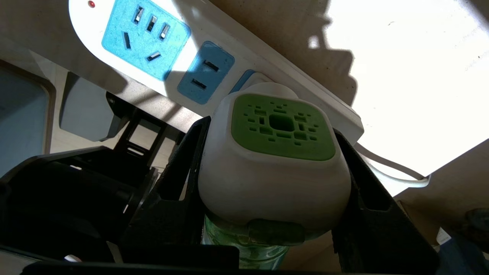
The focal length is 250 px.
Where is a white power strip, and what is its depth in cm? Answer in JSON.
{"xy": [214, 28], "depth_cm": 11.8}
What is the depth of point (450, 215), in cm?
138.2
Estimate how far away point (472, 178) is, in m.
1.21
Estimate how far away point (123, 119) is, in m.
0.90
